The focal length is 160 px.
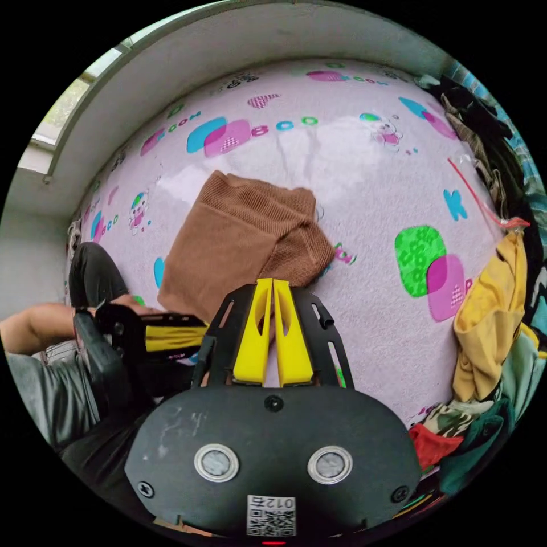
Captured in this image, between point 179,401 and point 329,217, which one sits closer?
point 179,401

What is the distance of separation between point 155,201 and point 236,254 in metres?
0.317

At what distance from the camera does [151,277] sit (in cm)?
31.3

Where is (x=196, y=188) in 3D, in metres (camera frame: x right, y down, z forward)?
(-0.168, -0.196, 0.290)

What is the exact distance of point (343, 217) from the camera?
232 millimetres

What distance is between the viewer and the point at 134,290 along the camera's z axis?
1.084 ft

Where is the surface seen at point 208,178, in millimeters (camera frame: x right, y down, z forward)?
(-120, -184, 244)

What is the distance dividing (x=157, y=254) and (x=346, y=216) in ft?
1.302

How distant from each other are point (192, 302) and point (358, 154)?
412mm

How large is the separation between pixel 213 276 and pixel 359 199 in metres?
0.270

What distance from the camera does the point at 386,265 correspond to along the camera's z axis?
21.9 cm

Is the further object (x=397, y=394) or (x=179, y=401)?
(x=397, y=394)

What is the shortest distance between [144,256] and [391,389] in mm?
622

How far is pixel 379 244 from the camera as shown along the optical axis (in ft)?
0.724

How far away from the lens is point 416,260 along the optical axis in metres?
0.206

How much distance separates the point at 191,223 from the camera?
0.778ft

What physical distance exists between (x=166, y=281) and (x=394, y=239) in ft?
1.337

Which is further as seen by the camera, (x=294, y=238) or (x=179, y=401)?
(x=294, y=238)

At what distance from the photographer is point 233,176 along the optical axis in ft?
0.840

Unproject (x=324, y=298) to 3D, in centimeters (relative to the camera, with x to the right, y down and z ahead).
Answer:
(7.7, 2.9, 23.7)

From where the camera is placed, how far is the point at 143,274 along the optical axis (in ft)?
1.052
